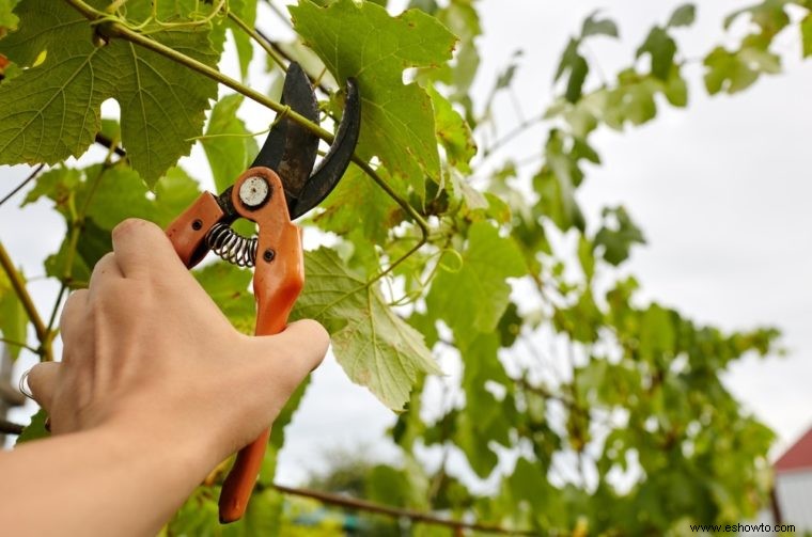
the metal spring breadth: 1.3 cm.
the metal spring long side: 2.3 cm.
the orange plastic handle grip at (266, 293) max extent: 14.2 cm.
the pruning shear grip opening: 5.3 cm.
